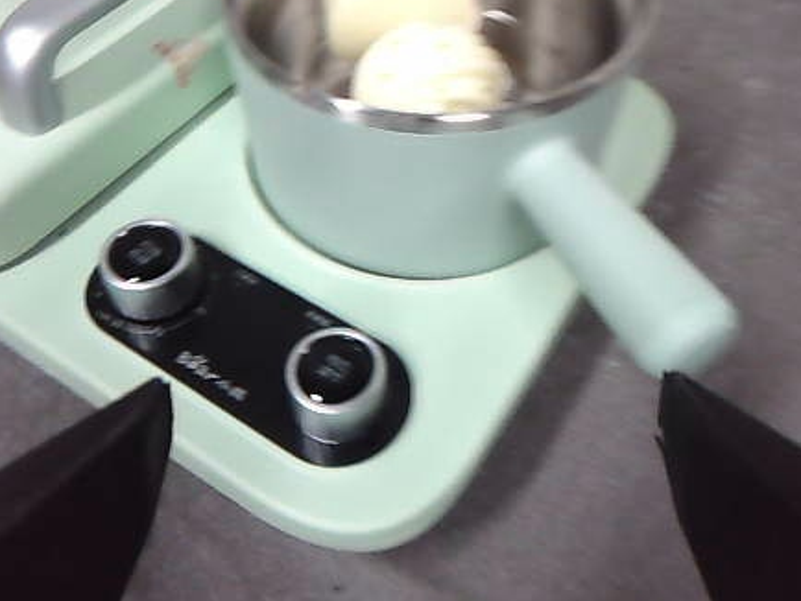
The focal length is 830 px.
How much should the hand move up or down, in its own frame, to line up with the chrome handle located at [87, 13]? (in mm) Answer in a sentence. Move 25 mm up.
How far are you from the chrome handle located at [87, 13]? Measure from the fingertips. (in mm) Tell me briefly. About 247 mm straight-line.
